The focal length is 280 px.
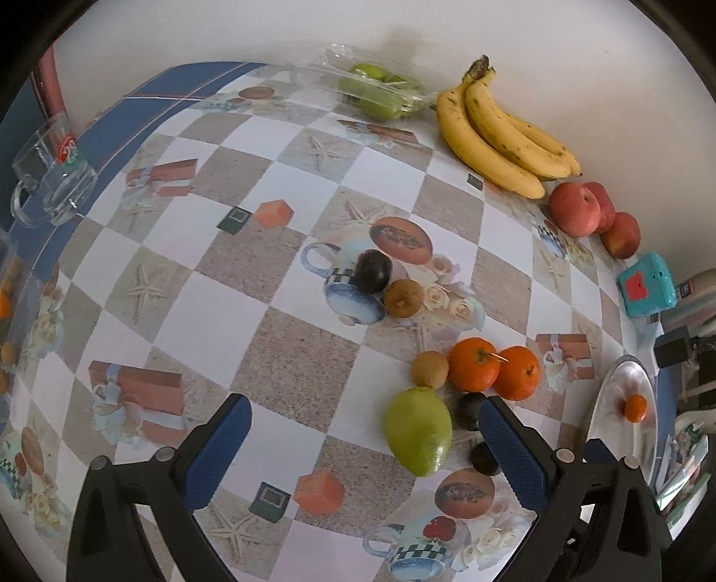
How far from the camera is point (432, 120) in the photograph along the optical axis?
296mm

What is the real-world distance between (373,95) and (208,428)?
32.2cm

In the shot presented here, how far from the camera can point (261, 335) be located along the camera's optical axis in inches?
6.60

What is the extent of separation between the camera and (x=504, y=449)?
0.08 metres

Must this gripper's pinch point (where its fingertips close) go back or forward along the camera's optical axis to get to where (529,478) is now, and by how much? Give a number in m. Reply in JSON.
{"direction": "back", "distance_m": 0.068}

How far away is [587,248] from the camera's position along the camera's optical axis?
282mm

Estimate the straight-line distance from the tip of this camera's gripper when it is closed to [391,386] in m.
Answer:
0.05

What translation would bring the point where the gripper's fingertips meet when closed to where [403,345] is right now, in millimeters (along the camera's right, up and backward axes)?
(28, 14, -54)

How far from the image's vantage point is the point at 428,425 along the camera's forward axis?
135mm

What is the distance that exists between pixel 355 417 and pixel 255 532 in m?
0.10

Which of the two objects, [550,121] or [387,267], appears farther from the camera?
[550,121]

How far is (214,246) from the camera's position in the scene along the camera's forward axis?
0.590 feet

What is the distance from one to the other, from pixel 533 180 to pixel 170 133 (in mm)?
419

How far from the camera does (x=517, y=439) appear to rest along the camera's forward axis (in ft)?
0.24

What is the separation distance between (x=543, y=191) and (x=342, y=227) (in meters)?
0.25

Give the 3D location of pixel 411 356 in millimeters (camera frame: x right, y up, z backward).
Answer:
(33, -28, -183)

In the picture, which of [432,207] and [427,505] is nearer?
[427,505]

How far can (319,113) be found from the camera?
9.99 inches

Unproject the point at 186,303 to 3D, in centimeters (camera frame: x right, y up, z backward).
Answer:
(-12.2, 0.8, -16.3)

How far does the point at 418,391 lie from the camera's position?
14.7 centimetres

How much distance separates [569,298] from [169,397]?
36.8 cm

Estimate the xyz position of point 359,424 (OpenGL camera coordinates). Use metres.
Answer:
(-0.002, -0.067, -0.162)

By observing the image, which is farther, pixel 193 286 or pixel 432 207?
pixel 432 207

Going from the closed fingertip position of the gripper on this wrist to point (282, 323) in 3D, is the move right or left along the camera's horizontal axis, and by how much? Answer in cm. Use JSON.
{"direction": "left", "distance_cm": 5.2}

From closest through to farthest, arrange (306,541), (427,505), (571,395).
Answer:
1. (306,541)
2. (427,505)
3. (571,395)

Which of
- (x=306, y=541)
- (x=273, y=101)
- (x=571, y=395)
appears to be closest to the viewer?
(x=306, y=541)

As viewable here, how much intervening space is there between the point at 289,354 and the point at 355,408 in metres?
0.05
